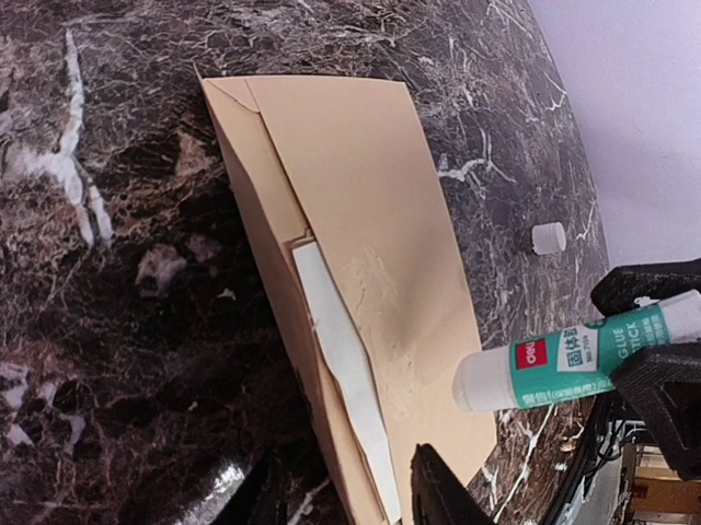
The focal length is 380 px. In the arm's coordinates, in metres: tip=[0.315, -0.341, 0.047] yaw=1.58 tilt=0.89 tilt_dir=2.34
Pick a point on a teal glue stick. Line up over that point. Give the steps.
Teal glue stick: pixel (565, 365)
Spot straight below the gripper: (284, 436)
Gap right in the picture ≈ 0.047 m
Gap up in the picture ≈ 0.024 m
Picture right, in the arm's axes = (cos(yaw), sin(yaw)) = (cos(1.58), sin(1.58)) = (-0.009, 1.000)
Picture up, in the arm's axes = (-sin(yaw), cos(yaw)) = (-1.000, -0.009)
Move = gap right × picture right + gap up × picture up = 0.047 × (-0.009, 1.000) + 0.024 × (-1.000, -0.009) = (-0.024, 0.047) m
Target = tip + move = (0.315, -0.341) + (-0.024, 0.047) = (0.291, -0.294) m
Distance to move = √((-0.024)² + 0.047²) = 0.053 m
Already lined up (within 0.02 m)? 0.053 ≥ 0.02, so no
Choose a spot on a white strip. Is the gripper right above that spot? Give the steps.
White strip: pixel (340, 339)
Spot straight below the gripper: (284, 436)
Gap right in the picture ≈ 0.020 m
Gap up in the picture ≈ 0.033 m
Picture right, in the arm's axes = (cos(yaw), sin(yaw)) = (cos(1.58), sin(1.58)) = (-0.009, 1.000)
Picture up, in the arm's axes = (-sin(yaw), cos(yaw)) = (-1.000, -0.009)
Move = gap right × picture right + gap up × picture up = 0.020 × (-0.009, 1.000) + 0.033 × (-1.000, -0.009) = (-0.033, 0.020) m
Target = tip + move = (0.315, -0.341) + (-0.033, 0.020) = (0.282, -0.321) m
Distance to move = √((-0.033)² + 0.020²) = 0.039 m
Lined up (within 0.02 m)? 0.039 ≥ 0.02, so no
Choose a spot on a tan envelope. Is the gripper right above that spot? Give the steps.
Tan envelope: pixel (330, 164)
Spot straight below the gripper: (284, 436)
Gap right in the picture ≈ 0.017 m
Gap up in the picture ≈ 0.097 m
Picture right, in the arm's axes = (cos(yaw), sin(yaw)) = (cos(1.58), sin(1.58)) = (-0.009, 1.000)
Picture up, in the arm's axes = (-sin(yaw), cos(yaw)) = (-1.000, -0.009)
Move = gap right × picture right + gap up × picture up = 0.017 × (-0.009, 1.000) + 0.097 × (-1.000, -0.009) = (-0.097, 0.016) m
Target = tip + move = (0.315, -0.341) + (-0.097, 0.016) = (0.218, -0.325) m
Distance to move = √((-0.097)² + 0.016²) = 0.098 m
Lined up (within 0.02 m)? 0.098 ≥ 0.02, so no
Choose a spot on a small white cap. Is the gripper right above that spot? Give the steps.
Small white cap: pixel (549, 235)
Spot straight below the gripper: (284, 436)
Gap right in the picture ≈ 0.221 m
Gap up in the picture ≈ 0.097 m
Picture right, in the arm's axes = (cos(yaw), sin(yaw)) = (cos(1.58), sin(1.58)) = (-0.009, 1.000)
Picture up, in the arm's axes = (-sin(yaw), cos(yaw)) = (-1.000, -0.009)
Move = gap right × picture right + gap up × picture up = 0.221 × (-0.009, 1.000) + 0.097 × (-1.000, -0.009) = (-0.099, 0.220) m
Target = tip + move = (0.315, -0.341) + (-0.099, 0.220) = (0.216, -0.121) m
Distance to move = √((-0.099)² + 0.220²) = 0.241 m
Lined up (within 0.02 m)? 0.241 ≥ 0.02, so no
